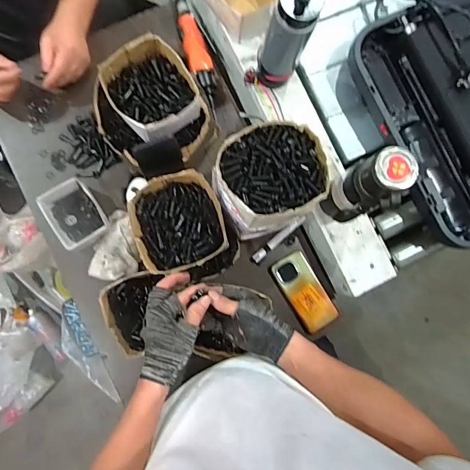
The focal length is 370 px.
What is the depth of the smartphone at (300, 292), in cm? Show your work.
Edge pixels: (283, 258), (325, 327)
Real size across the line of sight ≈ 17.2 cm
Size in pixels = √((325 − 283)² + (327 − 258)²) = 81 px
Distance = focal length × real size ÷ size in pixels = 370 × 17.2 ÷ 81 = 78.6 cm
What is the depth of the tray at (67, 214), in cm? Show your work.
Edge pixels: (55, 185), (91, 240)
Real size across the line of sight ≈ 13.0 cm
Size in pixels = √((91 − 55)² + (240 − 185)²) = 66 px
Distance = focal length × real size ÷ size in pixels = 370 × 13.0 ÷ 66 = 72.9 cm
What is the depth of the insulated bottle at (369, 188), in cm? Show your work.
Edge pixels: (322, 209), (416, 159)
Real size across the line of sight ≈ 18.5 cm
Size in pixels = √((416 − 322)² + (209 − 159)²) = 106 px
Distance = focal length × real size ÷ size in pixels = 370 × 18.5 ÷ 106 = 64.6 cm
